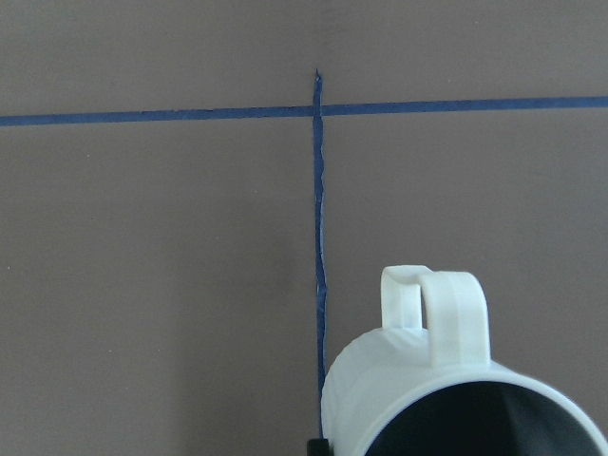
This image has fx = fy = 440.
[request] need distance the spot at column 284, row 203 to the spot at column 50, row 13
Measure in cm. Reply in plain English.
[reply] It comes to 30.2 centimeters.
[request] need distance the spot at column 193, row 342 to the spot at column 366, row 402
Measure in cm. Reply in plain English.
[reply] It comes to 25.2 centimeters.
[request] need distance the spot at column 486, row 17 to the spot at column 588, row 75
Measure in cm. Reply in plain English.
[reply] It comes to 10.4 centimeters.
